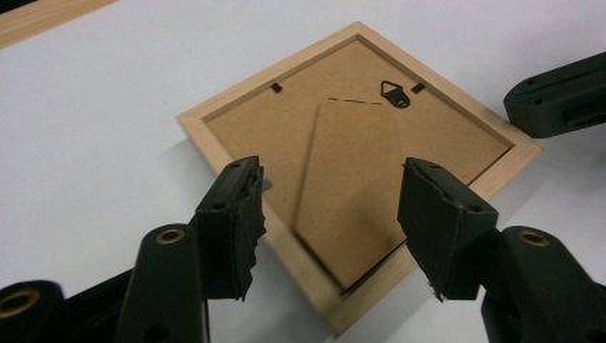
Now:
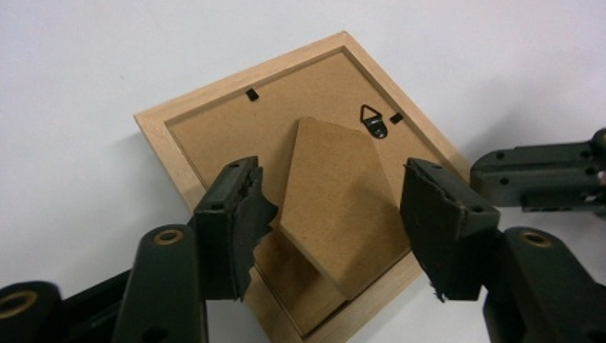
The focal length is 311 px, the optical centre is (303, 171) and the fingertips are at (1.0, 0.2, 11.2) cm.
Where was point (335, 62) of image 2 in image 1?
[351, 49]
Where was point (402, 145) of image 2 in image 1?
[426, 110]
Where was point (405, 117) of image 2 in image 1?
[427, 86]
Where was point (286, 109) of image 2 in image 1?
[308, 95]
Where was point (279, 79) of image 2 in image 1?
[300, 71]
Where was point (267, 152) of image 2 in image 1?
[293, 133]
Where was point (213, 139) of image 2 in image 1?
[244, 128]
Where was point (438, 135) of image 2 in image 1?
[463, 95]
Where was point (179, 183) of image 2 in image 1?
[216, 166]
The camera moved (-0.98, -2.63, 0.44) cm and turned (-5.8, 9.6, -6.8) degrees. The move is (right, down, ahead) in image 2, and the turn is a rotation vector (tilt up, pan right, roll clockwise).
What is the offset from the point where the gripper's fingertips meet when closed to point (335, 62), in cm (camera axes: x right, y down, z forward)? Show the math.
Match in image 1: (351, 49)
Lens distortion: small
With the camera's turn undone = (351, 49) rotated by (5.8, -9.6, 6.8) degrees = (316, 17)
Parallax in y = 17 - 62 = -45 px
Pixels from centre = 17 - 171 = -154 px
Depth = (focal length * move down - pixels from centre * move ahead) / parallax = (311 * (-2.63) - (-154) * 0.44) / (-45) = (-817.93 - (-67.76)) / (-45) = -750.17 / (-45) = 16.7 cm
Right of the camera = (x - centre x) * depth / focal length = (335 - 303) * 16.7 / 311 = 1.7 cm
Down from the camera = (y - centre y) * depth / focal length = (62 - 171) * 16.7 / 311 = -5.9 cm
Offset = (right, down, depth) - fingertips = (1.7, -5.9, 16.7) - (1.0, 0.2, 11.2) = (0.7, -6.1, 5.5) cm
Between the fingers? no
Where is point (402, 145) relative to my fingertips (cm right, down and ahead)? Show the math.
Match in image 1: (426, 110)
Lens distortion: small
With the camera's turn undone = (426, 110) rotated by (5.8, -9.6, 6.8) degrees = (379, 92)
Parallax in y = 92 - 145 = -53 px
Pixels from centre = 92 - 171 = -79 px
Depth = (focal length * move down - pixels from centre * move ahead) / parallax = (311 * (-2.63) - (-79) * 0.44) / (-53) = (-817.93 - (-34.76)) / (-53) = -783.17 / (-53) = 14.8 cm
Right of the camera = (x - centre x) * depth / focal length = (402 - 303) * 14.8 / 311 = 4.7 cm
Down from the camera = (y - centre y) * depth / focal length = (145 - 171) * 14.8 / 311 = -1.2 cm
Offset = (right, down, depth) - fingertips = (4.7, -1.2, 14.8) - (1.0, 0.2, 11.2) = (3.7, -1.4, 3.6) cm
Between the fingers? no
